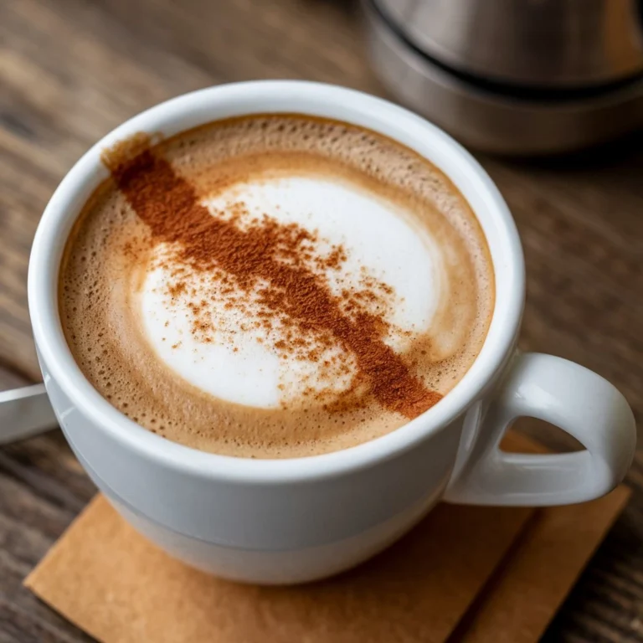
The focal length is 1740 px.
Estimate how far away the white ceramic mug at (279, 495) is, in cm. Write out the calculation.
Edges: (0, 399), (625, 399)
Physical size ≈ 11.9 cm
Apparent size = 625 − 0 = 625 px
Distance = focal length × physical size ÷ apparent size = 1740 × 11.9 ÷ 625 = 33.1 cm
